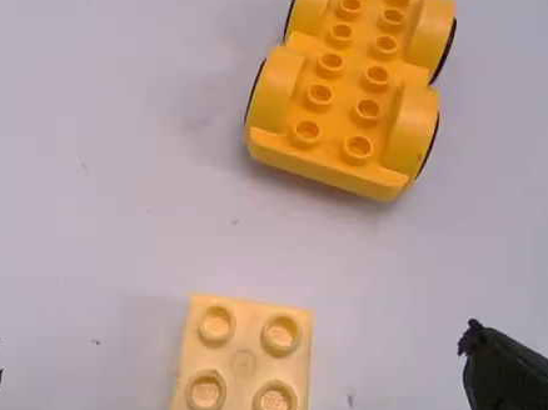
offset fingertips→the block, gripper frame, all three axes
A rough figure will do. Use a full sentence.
My fingers reach the block once I move 0 cm right, 2 cm down and 1 cm forward.

